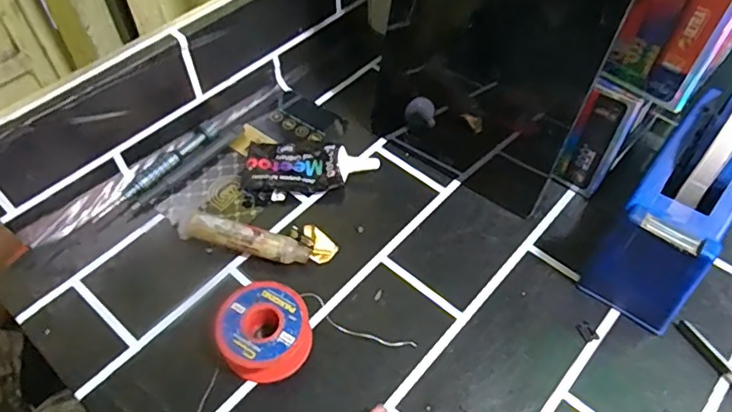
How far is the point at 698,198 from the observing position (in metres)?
0.350

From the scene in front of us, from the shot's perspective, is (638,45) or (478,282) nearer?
(638,45)

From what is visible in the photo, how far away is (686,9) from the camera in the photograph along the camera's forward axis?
0.296m

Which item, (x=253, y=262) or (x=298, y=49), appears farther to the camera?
(x=298, y=49)

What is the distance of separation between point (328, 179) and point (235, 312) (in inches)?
4.89

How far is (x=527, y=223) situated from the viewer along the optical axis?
1.321ft

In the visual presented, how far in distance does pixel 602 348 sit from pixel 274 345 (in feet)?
0.665

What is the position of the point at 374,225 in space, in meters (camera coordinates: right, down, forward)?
(0.006, 0.014, 0.403)

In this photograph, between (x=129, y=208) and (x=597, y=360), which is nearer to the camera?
(x=597, y=360)

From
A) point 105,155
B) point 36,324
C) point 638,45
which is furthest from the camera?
point 105,155

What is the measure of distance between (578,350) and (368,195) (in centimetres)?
17.9

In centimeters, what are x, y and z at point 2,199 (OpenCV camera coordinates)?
(-23.1, -0.4, 35.5)

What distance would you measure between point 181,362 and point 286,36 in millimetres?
273

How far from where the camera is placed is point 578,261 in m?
0.384

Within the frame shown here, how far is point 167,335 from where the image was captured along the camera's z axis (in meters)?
0.354

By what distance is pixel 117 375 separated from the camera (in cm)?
33.8

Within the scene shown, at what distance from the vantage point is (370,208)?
0.413m

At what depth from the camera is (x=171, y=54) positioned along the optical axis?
39.1cm

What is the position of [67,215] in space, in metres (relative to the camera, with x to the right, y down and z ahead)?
(-0.210, 0.007, 0.392)

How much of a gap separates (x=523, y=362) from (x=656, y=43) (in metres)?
0.203

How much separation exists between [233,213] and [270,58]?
0.468 ft

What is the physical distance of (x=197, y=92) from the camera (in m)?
0.426

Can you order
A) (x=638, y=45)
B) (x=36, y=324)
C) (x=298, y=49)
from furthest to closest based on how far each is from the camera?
(x=298, y=49) > (x=36, y=324) > (x=638, y=45)
